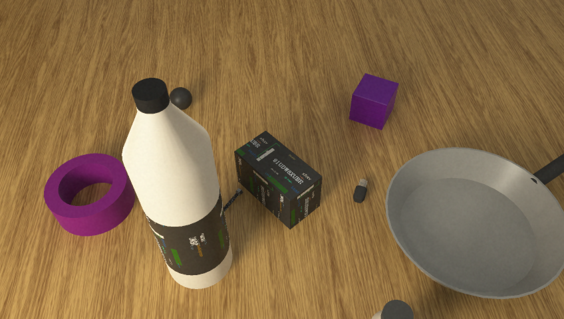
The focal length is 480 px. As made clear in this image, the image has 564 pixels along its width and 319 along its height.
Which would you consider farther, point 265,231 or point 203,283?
point 265,231

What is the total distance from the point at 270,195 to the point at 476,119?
39.9 cm

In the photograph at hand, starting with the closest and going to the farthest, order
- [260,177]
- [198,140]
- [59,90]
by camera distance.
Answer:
[198,140] < [260,177] < [59,90]

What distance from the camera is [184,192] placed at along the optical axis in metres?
0.47

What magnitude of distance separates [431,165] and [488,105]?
209 millimetres

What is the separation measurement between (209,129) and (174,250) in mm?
304

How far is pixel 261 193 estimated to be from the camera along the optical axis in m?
0.69

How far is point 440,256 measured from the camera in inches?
25.63

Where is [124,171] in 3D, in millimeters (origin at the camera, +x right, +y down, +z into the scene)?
(-229, 17, 697)

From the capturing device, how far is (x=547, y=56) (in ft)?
3.04

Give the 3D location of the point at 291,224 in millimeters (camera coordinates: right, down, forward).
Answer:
(14, 92, 677)

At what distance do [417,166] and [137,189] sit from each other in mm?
419

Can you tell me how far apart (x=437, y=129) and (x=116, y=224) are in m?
0.54

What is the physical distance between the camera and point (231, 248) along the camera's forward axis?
2.124 feet

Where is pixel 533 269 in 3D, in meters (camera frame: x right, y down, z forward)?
(0.332, 0.146, 0.633)

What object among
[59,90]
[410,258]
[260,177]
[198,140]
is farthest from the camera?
[59,90]

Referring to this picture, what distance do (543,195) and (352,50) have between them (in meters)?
0.45

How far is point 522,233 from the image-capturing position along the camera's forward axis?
672mm

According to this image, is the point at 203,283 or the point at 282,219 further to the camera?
the point at 282,219

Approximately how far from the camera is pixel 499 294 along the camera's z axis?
1.943ft

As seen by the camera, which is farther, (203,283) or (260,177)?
(260,177)

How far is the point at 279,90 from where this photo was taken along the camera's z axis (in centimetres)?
87.3

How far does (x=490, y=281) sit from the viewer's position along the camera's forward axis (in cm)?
62.7
